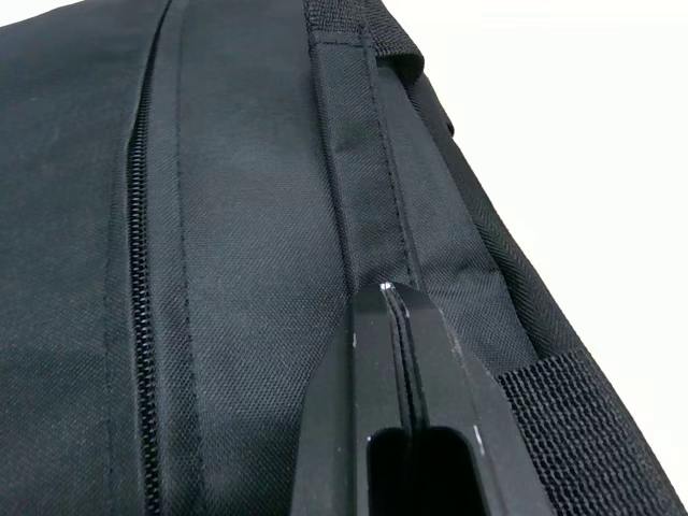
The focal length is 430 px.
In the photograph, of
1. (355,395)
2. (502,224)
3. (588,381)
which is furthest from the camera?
(502,224)

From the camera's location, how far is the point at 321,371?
0.068m

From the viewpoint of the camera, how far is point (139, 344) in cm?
8.8

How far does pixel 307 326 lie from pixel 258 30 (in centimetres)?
11.1

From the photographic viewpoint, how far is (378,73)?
134 mm

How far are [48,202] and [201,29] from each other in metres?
0.081

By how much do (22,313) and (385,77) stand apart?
12.1 centimetres

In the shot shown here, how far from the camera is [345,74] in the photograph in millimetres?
128

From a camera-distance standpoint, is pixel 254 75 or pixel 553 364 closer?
pixel 553 364

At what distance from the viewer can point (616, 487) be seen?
7.5 cm

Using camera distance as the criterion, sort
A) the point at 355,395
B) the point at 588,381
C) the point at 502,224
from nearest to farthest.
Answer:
the point at 355,395, the point at 588,381, the point at 502,224

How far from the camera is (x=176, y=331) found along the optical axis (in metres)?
0.088

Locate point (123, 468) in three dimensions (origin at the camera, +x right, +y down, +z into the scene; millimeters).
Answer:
(-42, 40, 78)

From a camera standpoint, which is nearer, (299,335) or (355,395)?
(355,395)

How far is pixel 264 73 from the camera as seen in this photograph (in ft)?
0.443

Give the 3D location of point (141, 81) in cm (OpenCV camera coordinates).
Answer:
(-6.6, -5.8, 13.6)

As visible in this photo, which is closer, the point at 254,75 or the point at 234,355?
the point at 234,355

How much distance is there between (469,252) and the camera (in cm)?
10.9

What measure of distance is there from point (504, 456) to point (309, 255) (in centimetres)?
6.2

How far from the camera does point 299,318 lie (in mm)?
95

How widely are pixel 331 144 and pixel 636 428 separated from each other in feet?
0.314

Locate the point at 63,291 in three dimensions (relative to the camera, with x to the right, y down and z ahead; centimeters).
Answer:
(-6.8, 0.9, 10.1)
